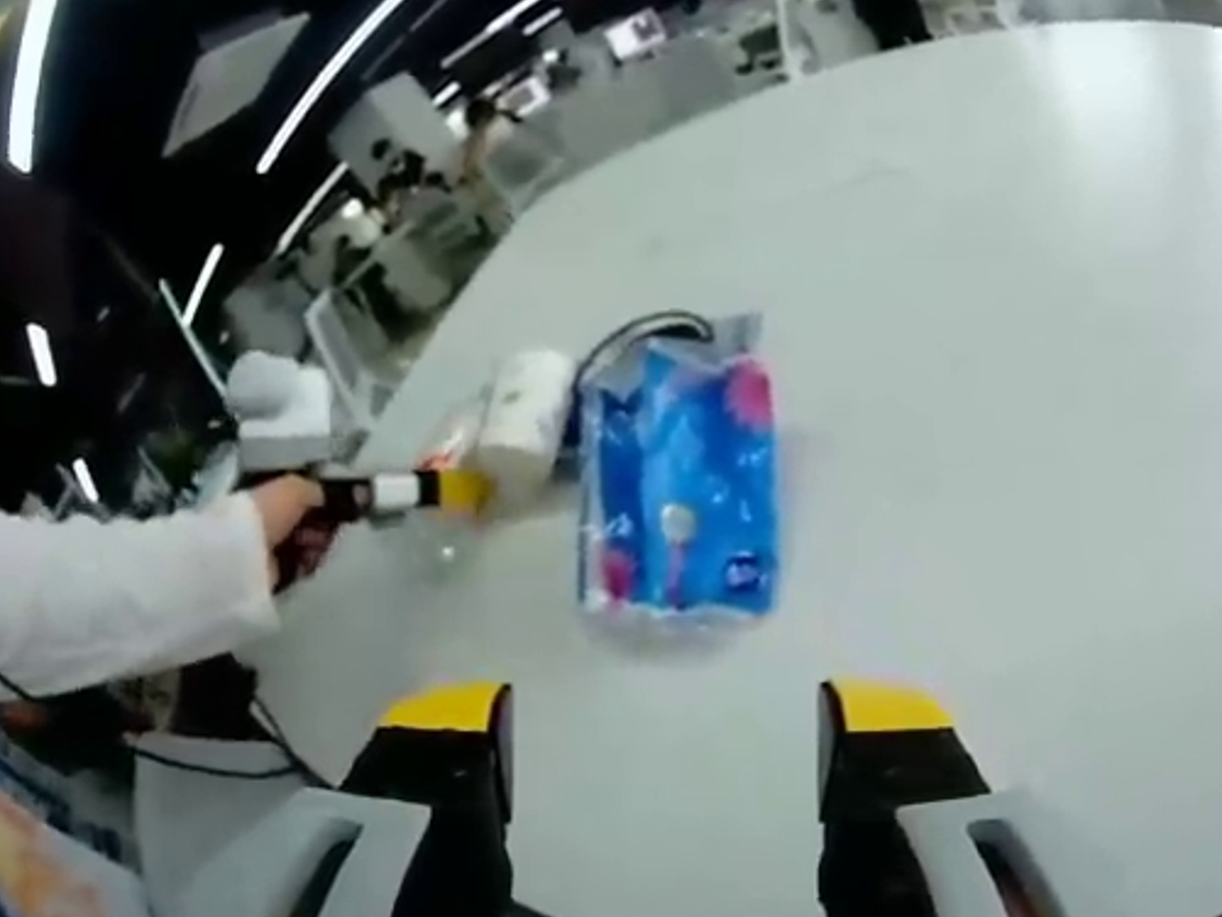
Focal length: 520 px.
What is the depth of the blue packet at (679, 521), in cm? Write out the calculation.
Physical size ≈ 13.6 cm
Endpoints: (679, 346), (679, 617)
Size in pixels = 617 - 346 = 271 px
Distance from the camera = focal length · physical size / size in pixels = 520 · 13.6 / 271 = 26.1 cm
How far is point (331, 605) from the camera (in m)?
0.445
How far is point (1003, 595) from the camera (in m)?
0.168
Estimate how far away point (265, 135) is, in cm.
296.0
